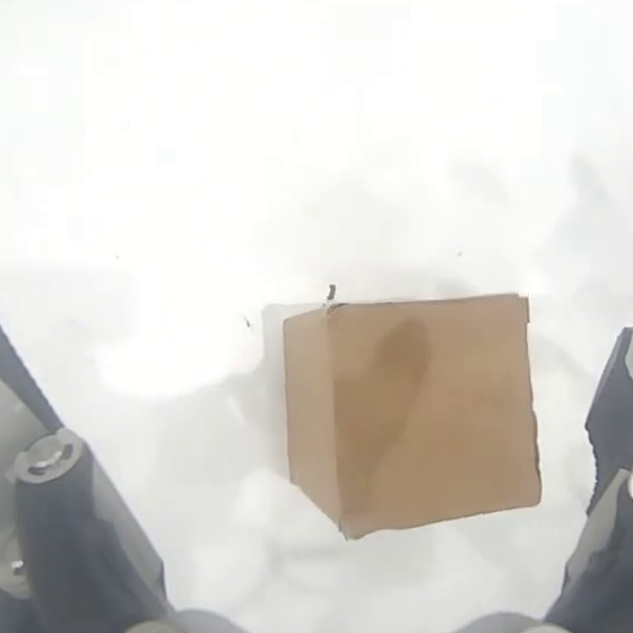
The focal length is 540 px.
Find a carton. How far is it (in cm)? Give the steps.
Pixel: (410, 416)
Edges: (402, 301), (418, 527)
Size in the image = √((418 − 402)² + (527 − 301)²) = 227 px
Real size ≈ 8.0 cm
Distance from the camera = focal length × real size ÷ size in the image = 540 × 8.0 ÷ 227 = 19.0 cm
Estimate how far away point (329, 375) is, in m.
0.185
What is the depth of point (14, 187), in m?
0.229
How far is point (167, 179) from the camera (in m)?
0.250
